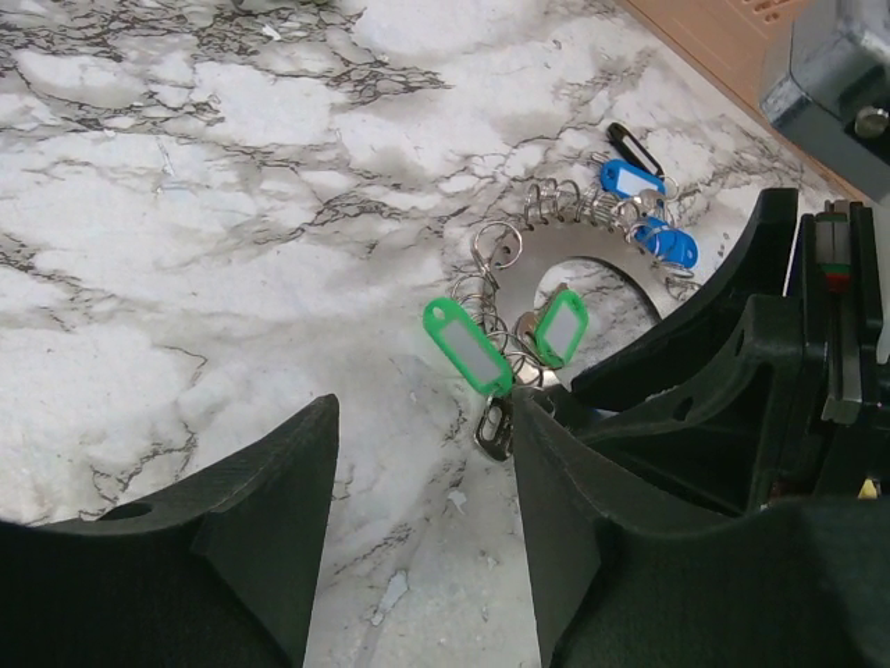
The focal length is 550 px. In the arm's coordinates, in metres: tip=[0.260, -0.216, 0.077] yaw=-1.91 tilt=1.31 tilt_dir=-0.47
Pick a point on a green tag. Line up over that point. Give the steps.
Green tag: pixel (561, 327)
Where the gripper would land: (353, 453)
Offset right in the picture ≈ 0.096 m
Offset up in the picture ≈ 0.067 m
Picture right, in the arm's axes = (cos(yaw), sin(yaw)) = (cos(-1.91), sin(-1.91)) = (-0.333, -0.943)
Picture up, in the arm's axes = (-sin(yaw), cos(yaw)) = (0.943, -0.333)
Move = offset right * picture right + offset up * picture up = 0.096 * (-0.333, -0.943) + 0.067 * (0.943, -0.333) = (0.031, -0.113) m
Goal = tip + move = (0.260, -0.216) + (0.031, -0.113) = (0.291, -0.329) m
Length of the move = sqrt(0.031^2 + (-0.113)^2) = 0.117 m
Lined up before the move (within 0.02 m)? 0.117 >= 0.02, so no
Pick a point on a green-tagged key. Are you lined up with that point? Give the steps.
Green-tagged key: pixel (449, 326)
Where the gripper would land: (353, 453)
Offset right in the picture ≈ 0.034 m
Offset up in the picture ≈ 0.053 m
Picture right, in the arm's axes = (cos(yaw), sin(yaw)) = (cos(-1.91), sin(-1.91)) = (-0.333, -0.943)
Picture up, in the arm's axes = (-sin(yaw), cos(yaw)) = (0.943, -0.333)
Move = offset right * picture right + offset up * picture up = 0.034 * (-0.333, -0.943) + 0.053 * (0.943, -0.333) = (0.039, -0.050) m
Goal = tip + move = (0.260, -0.216) + (0.039, -0.050) = (0.299, -0.266) m
Length of the move = sqrt(0.039^2 + (-0.050)^2) = 0.063 m
Lined up (within 0.02 m)? 0.063 >= 0.02, so no
